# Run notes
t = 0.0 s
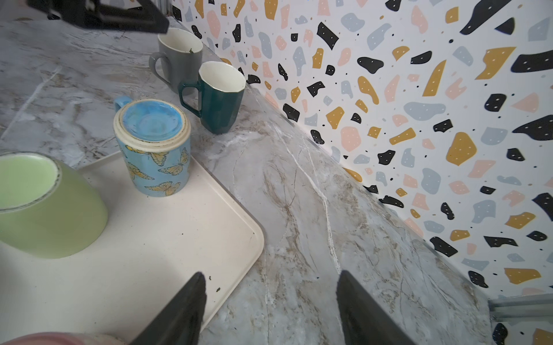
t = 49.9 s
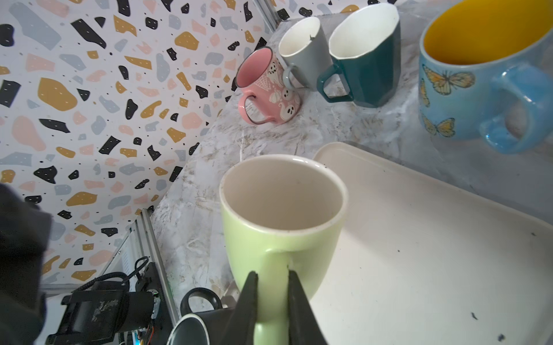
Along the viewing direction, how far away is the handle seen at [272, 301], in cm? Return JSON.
{"estimate_cm": 8}

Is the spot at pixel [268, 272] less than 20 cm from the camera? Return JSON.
{"estimate": true}

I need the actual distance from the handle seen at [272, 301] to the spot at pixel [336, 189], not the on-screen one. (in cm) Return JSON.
{"estimate_cm": 8}

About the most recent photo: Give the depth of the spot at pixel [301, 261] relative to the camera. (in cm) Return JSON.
{"estimate_cm": 10}

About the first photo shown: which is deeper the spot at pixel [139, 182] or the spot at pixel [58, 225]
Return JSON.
{"estimate": "spot at pixel [139, 182]"}

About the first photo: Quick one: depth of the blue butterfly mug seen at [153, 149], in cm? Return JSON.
{"estimate_cm": 23}

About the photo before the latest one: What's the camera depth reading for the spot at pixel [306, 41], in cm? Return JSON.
{"estimate_cm": 45}

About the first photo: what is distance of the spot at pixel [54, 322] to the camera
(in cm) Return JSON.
{"estimate_cm": 20}

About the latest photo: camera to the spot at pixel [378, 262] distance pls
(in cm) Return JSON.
{"estimate_cm": 23}

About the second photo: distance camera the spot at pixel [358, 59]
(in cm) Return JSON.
{"estimate_cm": 23}

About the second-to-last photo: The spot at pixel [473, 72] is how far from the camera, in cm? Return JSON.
{"estimate_cm": 32}

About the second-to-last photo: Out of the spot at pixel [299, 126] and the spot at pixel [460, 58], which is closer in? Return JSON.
{"estimate": "spot at pixel [460, 58]"}

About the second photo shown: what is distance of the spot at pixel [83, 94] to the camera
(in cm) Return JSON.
{"estimate_cm": 47}

